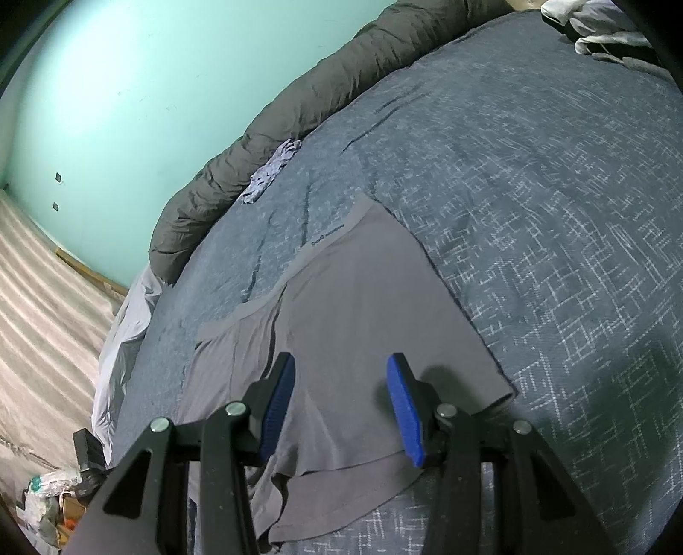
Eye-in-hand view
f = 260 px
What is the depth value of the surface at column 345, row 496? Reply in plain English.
I'd say 12 centimetres.
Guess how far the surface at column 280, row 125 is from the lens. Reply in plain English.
The depth is 69 centimetres.
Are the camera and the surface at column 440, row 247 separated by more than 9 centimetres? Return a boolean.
true
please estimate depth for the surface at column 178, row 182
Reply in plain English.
Around 106 centimetres.
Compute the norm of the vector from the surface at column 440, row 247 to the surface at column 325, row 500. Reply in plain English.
About 19 centimetres apart.
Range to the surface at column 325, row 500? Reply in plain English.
The surface at column 325, row 500 sits about 13 centimetres away.
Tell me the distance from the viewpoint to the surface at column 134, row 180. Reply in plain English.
Depth: 99 centimetres.
